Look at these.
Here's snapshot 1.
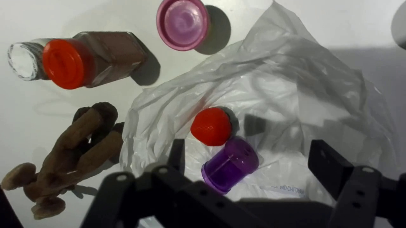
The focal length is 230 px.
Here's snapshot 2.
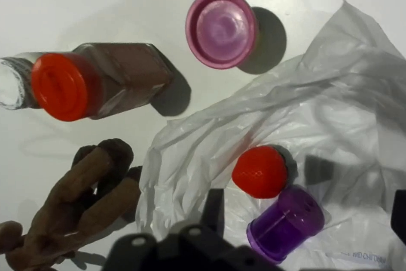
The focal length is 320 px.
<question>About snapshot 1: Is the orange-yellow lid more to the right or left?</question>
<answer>left</answer>
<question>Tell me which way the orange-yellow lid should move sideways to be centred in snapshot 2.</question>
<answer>right</answer>
